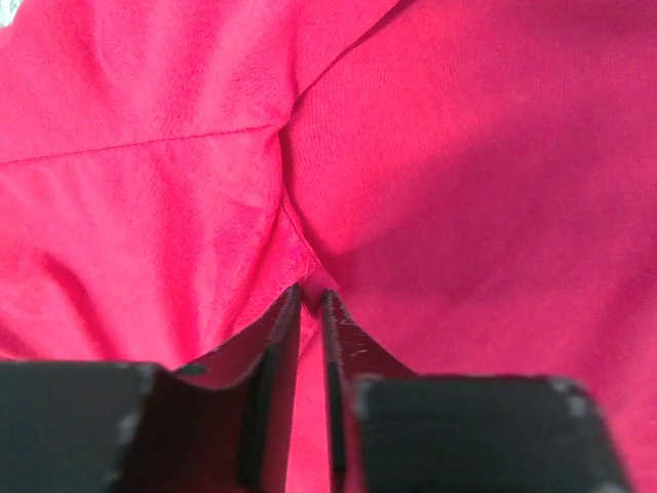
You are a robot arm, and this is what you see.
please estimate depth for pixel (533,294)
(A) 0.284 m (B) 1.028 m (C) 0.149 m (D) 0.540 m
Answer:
(C)
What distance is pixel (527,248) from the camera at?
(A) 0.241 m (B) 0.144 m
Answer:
(B)
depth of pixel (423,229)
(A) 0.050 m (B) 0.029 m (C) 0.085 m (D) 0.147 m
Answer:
(D)
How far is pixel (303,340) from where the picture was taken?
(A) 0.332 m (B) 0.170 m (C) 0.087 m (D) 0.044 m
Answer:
(B)
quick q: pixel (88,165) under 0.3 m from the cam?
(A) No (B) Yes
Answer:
(B)
